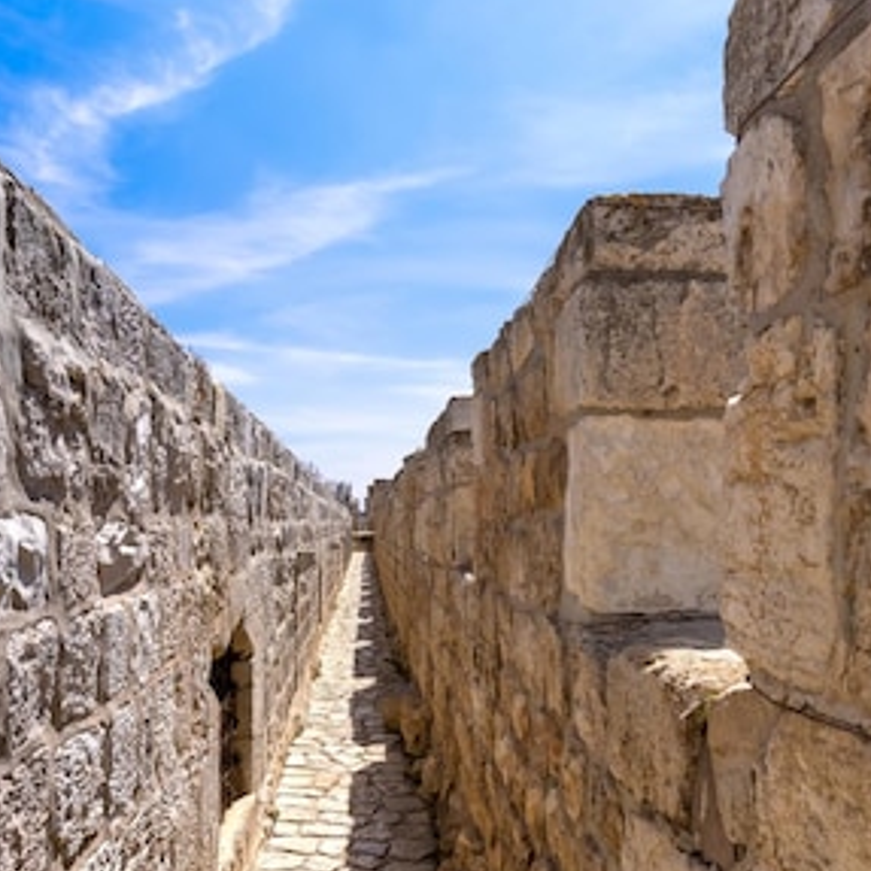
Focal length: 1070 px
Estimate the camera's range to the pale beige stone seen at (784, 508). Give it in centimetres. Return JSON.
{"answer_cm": 161.5}

